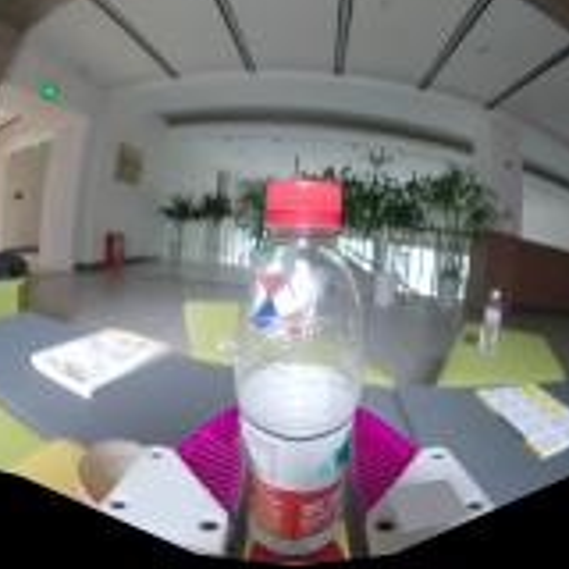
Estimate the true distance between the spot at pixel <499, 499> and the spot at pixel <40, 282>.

Estimated: 4.57 meters.

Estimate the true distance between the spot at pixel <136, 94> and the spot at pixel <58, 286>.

Estimated: 3.40 meters.

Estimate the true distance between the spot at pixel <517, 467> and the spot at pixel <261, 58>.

Estimated: 4.50 meters.

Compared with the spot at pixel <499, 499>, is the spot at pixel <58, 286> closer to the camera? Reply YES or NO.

NO.

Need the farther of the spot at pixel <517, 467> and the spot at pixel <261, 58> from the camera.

Looks like the spot at pixel <261, 58>.

